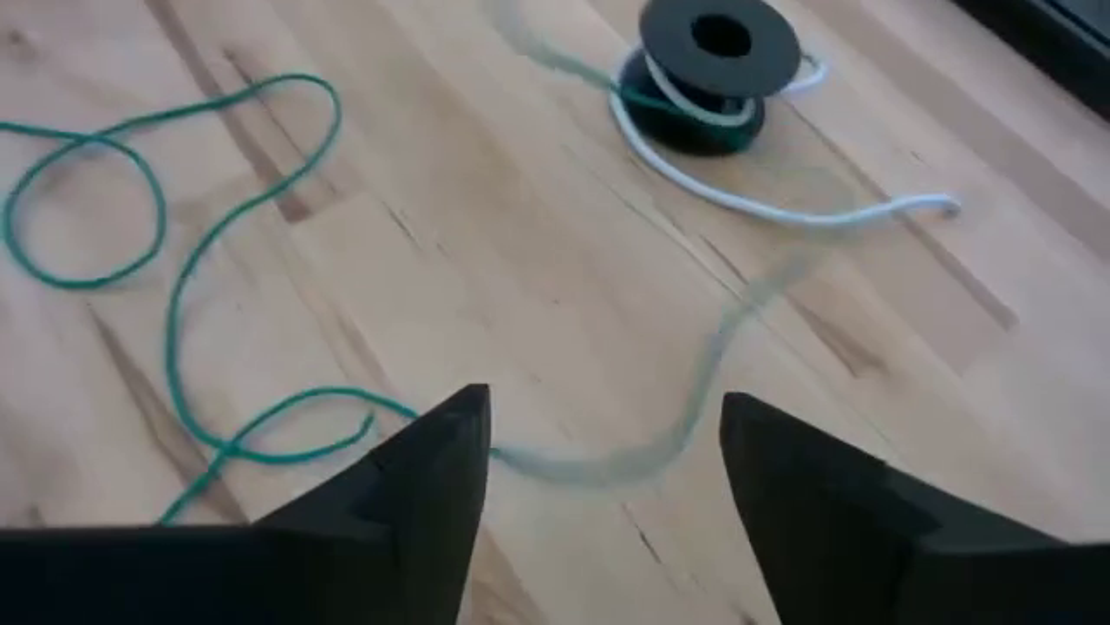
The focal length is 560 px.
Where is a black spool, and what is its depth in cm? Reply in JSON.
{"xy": [722, 46], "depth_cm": 23.6}
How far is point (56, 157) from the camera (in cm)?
21.3
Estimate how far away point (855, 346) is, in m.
0.215
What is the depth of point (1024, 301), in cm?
23.2
